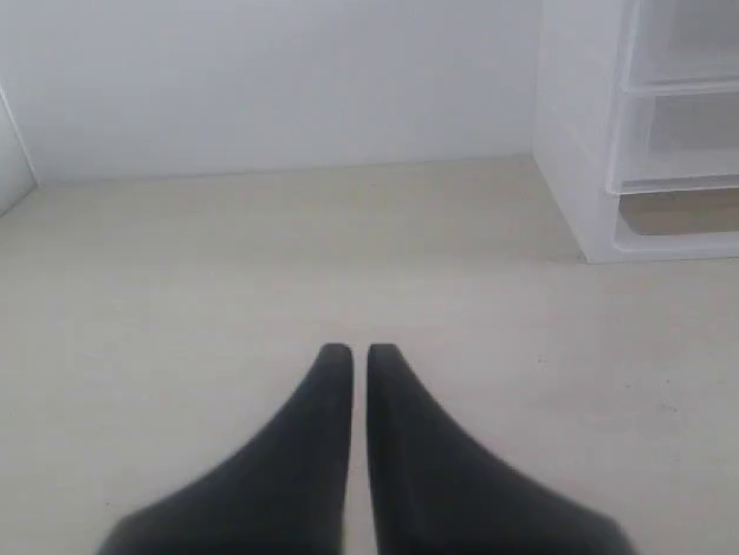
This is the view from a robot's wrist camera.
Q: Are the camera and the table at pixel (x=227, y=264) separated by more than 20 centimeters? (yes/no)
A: Yes.
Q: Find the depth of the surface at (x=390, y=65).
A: Around 61 centimeters.
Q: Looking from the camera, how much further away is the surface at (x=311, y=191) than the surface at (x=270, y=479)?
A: Around 57 centimeters.
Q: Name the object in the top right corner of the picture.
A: A white drawer unit with translucent fronts.
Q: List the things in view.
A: A pale flat surface, a white wall, a white unit with translucent fronts, and two dark gripper fingers.
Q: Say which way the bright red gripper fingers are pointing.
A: The fingers are black, pointing up the picture.
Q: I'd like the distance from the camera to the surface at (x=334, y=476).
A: Around 7 centimeters.
